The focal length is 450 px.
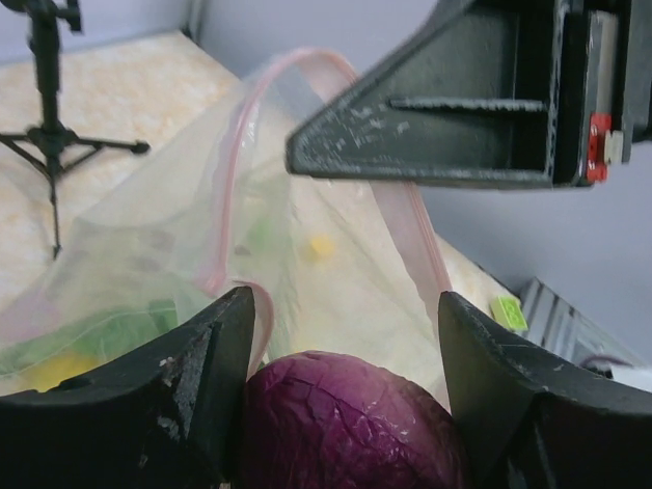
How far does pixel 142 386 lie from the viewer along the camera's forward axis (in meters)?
0.072

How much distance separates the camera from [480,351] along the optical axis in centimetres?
9.9

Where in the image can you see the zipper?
[229,172]

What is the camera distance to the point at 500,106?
0.135m

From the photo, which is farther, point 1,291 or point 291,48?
point 291,48

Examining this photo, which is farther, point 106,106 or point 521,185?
point 106,106

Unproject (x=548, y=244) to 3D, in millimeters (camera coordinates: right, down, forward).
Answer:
(340, 0, 669)

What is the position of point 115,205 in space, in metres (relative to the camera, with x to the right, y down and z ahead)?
(-0.223, -0.042, 0.484)

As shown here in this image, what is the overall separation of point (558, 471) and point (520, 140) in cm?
10.9

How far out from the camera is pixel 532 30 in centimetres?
13.8

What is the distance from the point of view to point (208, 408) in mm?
100

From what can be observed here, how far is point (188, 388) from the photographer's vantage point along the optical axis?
3.46 inches

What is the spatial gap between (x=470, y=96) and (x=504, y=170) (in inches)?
1.06

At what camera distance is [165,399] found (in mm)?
78

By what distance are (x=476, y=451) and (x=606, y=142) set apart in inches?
3.75

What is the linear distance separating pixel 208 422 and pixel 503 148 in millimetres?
120

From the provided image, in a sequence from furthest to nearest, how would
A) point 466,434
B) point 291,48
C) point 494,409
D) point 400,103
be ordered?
point 291,48 > point 400,103 > point 466,434 > point 494,409

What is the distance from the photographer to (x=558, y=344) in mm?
624
